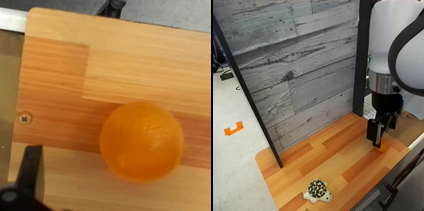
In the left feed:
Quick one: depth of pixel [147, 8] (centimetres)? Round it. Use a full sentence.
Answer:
Seen from the camera, pixel [147, 8] lies at a depth of 87cm.
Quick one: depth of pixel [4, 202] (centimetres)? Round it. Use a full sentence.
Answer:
Seen from the camera, pixel [4, 202] lies at a depth of 11cm.
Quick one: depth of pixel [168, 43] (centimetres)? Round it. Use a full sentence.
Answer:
Seen from the camera, pixel [168, 43] lies at a depth of 21cm.
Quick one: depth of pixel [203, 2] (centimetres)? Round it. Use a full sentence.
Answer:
Seen from the camera, pixel [203, 2] lies at a depth of 87cm.
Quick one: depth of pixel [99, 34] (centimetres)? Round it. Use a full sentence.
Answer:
Seen from the camera, pixel [99, 34] lies at a depth of 21cm.
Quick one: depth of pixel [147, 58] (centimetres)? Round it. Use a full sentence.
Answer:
Seen from the camera, pixel [147, 58] lies at a depth of 21cm.
